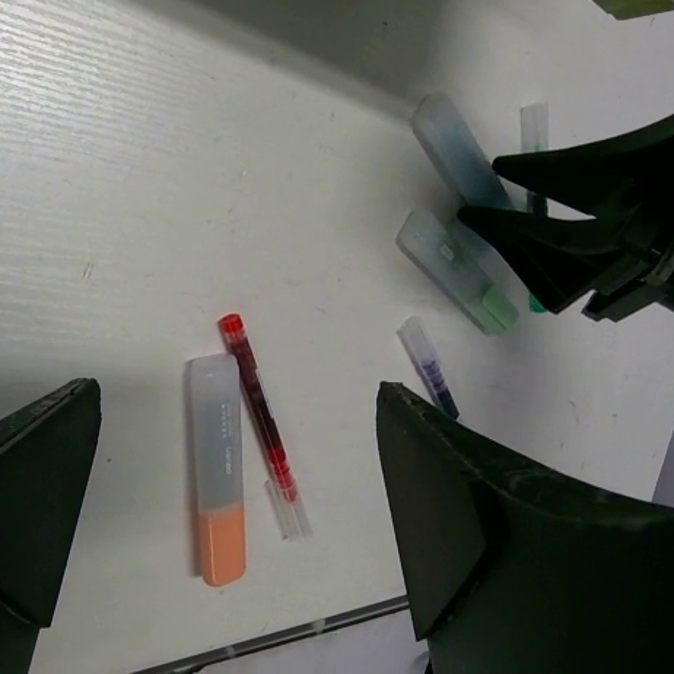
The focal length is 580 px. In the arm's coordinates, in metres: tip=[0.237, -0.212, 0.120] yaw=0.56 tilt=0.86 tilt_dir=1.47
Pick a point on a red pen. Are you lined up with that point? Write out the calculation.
Red pen: at (282, 485)
Going straight down, the gripper lands at: (92, 317)
Gap right in the image ≈ 0.094 m
Gap up in the image ≈ -0.104 m
Image right, in the arm's axes = (cos(yaw), sin(yaw)) = (cos(0.56), sin(0.56)) = (0.847, 0.531)
Image up, in the arm's axes = (-sin(yaw), cos(yaw)) = (-0.531, 0.847)
Move = gap right × image right + gap up × image up = 0.094 × (0.847, 0.531) + (-0.104) × (-0.531, 0.847) = (0.135, -0.038) m
Goal = tip + move = (0.237, -0.212) + (0.135, -0.038) = (0.372, -0.250) m
Length of the move = √(0.135² + (-0.038)²) = 0.140 m
Lined up (within 0.02 m)? 0.140 ≥ 0.02, so no
